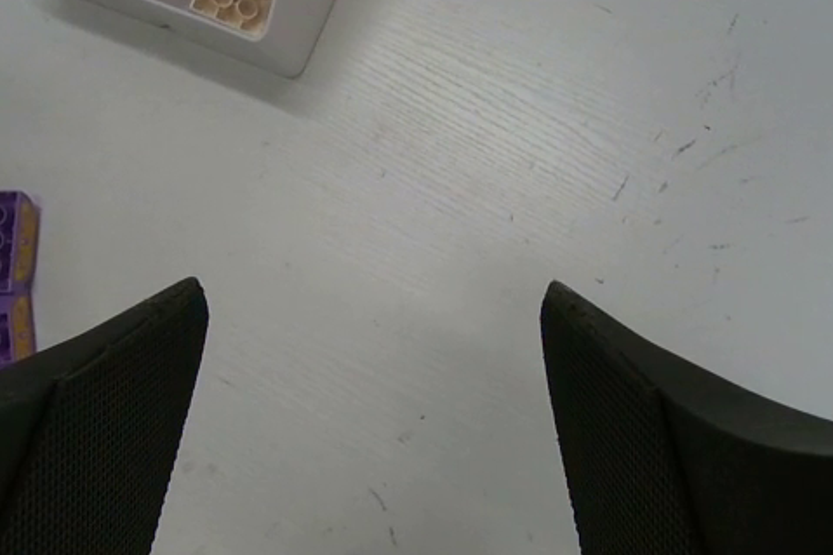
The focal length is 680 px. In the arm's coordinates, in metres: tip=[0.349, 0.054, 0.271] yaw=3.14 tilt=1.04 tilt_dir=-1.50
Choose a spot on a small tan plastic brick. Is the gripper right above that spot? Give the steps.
Small tan plastic brick: at (232, 0)
Where the gripper would land: (445, 312)
Offset right in the picture ≈ -0.129 m
Offset up in the picture ≈ 0.189 m
Picture right, in the arm's axes = (cos(yaw), sin(yaw)) = (cos(3.14), sin(3.14)) = (-1.000, 0.002)
Picture up, in the arm's axes = (-sin(yaw), cos(yaw)) = (-0.002, -1.000)
Move = offset right × picture right + offset up × picture up = -0.129 × (-1.000, 0.002) + 0.189 × (-0.002, -1.000) = (0.129, -0.189) m
Goal = tip + move = (0.349, 0.054) + (0.129, -0.189) = (0.478, -0.135) m
Length of the move = √(0.129² + (-0.189)²) = 0.229 m
Lined up (within 0.02 m)? 0.229 ≥ 0.02, so no
